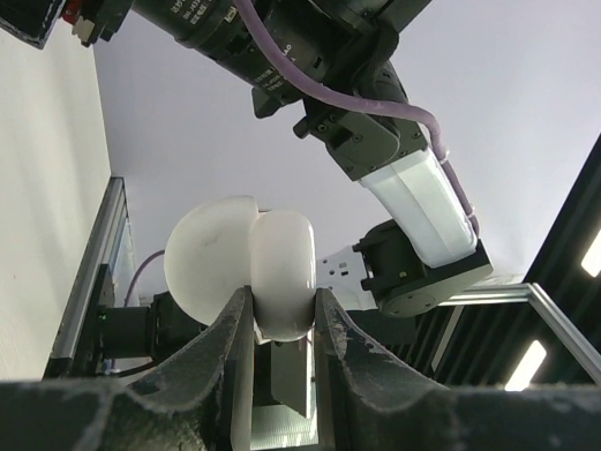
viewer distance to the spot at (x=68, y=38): 47.6 centimetres
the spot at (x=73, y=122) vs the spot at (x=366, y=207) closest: The spot at (x=73, y=122)
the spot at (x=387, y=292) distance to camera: 48.1 centimetres
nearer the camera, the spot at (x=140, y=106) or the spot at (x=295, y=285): The spot at (x=295, y=285)
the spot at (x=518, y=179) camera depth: 92.6 centimetres
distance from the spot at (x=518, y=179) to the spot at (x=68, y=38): 83.4 centimetres
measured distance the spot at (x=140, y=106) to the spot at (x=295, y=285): 64.9 centimetres
